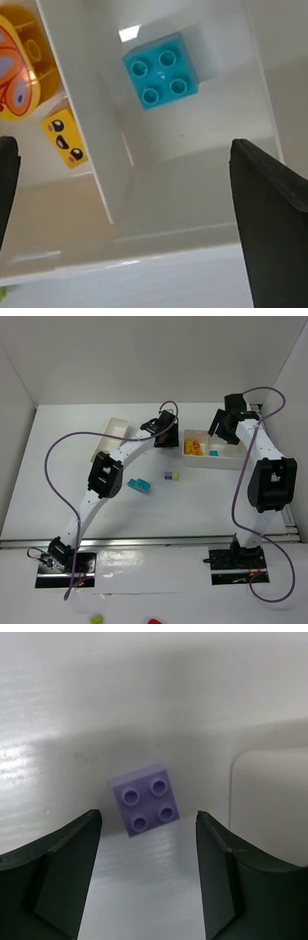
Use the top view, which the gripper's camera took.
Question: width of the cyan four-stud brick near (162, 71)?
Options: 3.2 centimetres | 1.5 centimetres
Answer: 3.2 centimetres

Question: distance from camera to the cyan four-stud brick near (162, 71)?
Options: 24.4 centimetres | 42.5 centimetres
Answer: 24.4 centimetres

